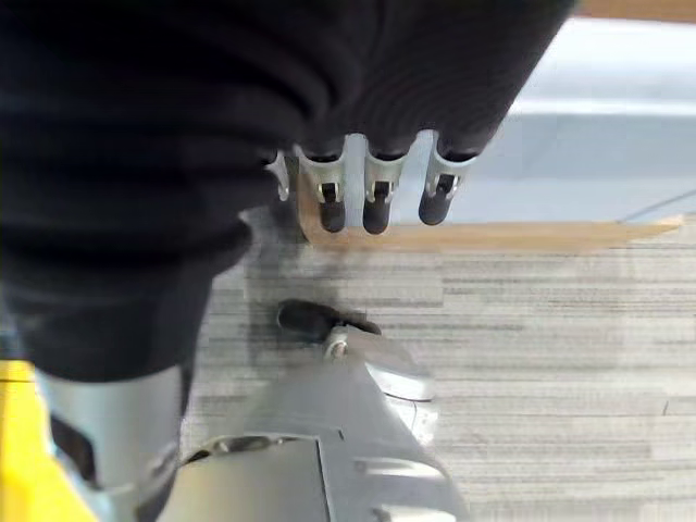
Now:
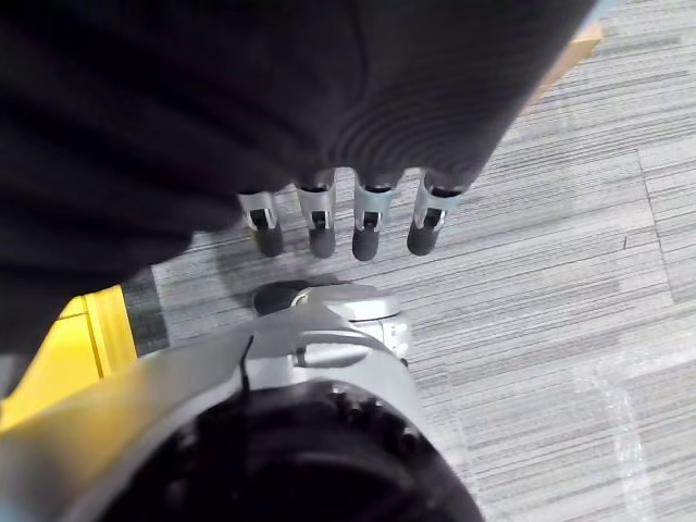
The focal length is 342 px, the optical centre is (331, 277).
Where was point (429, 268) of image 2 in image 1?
[455, 384]
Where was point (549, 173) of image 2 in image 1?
[599, 319]
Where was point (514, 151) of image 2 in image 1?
[567, 289]
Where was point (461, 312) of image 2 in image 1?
[479, 440]
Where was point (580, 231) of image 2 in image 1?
[621, 385]
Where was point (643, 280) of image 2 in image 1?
[678, 451]
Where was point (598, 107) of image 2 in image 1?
[662, 264]
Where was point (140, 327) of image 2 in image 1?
hidden
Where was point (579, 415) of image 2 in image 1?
out of view
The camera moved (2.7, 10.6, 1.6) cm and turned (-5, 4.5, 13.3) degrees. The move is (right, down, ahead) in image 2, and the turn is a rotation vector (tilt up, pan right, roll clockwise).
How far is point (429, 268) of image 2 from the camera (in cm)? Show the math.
Match in image 1: (455, 384)
Lens distortion: small
Without the rotation = (455, 384) rotated by (5, -4.5, -13.3) degrees = (440, 323)
Disparity in y = 323 - 268 = 55 px
Pixels from centre = 323 - 277 = 46 px
Depth = (focal length · move down - pixels from centre · move ahead) / disparity = (342 · 10.6 - 46 · 1.6) / 55 = (3625.2 - 73.6) / 55 = 3551.6 / 55 = 64.6 cm
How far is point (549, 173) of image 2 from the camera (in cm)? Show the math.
Match in image 1: (599, 319)
Lens distortion: small
Without the rotation = (599, 319) rotated by (5, -4.5, -13.3) degrees = (557, 232)
Disparity in y = 232 - 173 = 59 px
Pixels from centre = 232 - 277 = -45 px
Depth = (focal length · move down - pixels from centre · move ahead) / disparity = (342 · 10.6 - (-45) · 1.6) / 59 = (3625.2 - (-72)) / 59 = 3697.2 / 59 = 62.7 cm
